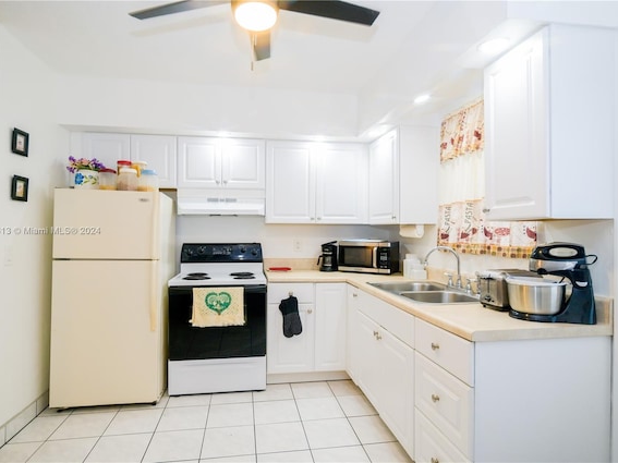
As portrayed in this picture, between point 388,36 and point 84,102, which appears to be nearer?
point 388,36

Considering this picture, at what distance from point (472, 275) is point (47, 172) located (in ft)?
10.1

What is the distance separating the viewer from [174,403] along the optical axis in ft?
8.31

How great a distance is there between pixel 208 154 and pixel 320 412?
7.44 ft

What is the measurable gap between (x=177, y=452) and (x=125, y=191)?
174 cm

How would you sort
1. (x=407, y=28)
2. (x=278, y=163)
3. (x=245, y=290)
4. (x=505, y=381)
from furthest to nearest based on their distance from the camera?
(x=278, y=163)
(x=245, y=290)
(x=407, y=28)
(x=505, y=381)

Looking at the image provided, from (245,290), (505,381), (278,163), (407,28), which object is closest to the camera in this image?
(505,381)

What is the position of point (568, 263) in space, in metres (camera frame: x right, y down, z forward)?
(1.08, 0.13, 1.45)

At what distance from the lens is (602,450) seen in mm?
1431

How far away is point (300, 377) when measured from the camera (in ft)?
9.53

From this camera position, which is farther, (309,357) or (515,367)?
(309,357)

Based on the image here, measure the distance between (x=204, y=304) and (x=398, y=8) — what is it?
2278 mm

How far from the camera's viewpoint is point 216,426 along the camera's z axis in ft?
7.33

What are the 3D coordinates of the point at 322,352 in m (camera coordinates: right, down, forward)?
(0.11, 1.00, 2.88)

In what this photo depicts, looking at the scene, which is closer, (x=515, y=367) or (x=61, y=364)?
(x=515, y=367)

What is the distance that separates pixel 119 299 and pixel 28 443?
3.05 feet

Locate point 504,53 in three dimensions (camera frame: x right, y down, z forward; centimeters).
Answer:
(90, -82, 160)

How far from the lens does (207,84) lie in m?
2.93

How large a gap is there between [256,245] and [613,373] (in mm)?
2603

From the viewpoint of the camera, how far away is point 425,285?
263 centimetres

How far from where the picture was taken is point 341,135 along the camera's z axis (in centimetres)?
311

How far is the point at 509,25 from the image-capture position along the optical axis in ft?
4.62

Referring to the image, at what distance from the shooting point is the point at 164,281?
2688 millimetres
